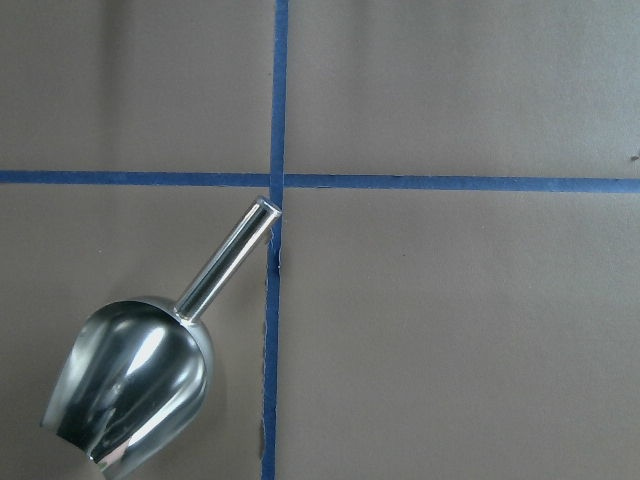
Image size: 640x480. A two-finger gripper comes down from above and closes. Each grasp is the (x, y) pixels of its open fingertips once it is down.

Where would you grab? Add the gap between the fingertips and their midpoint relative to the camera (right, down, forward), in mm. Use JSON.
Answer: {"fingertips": [[171, 332], [197, 304]], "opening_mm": 27, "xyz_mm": [-90, 52, 302]}

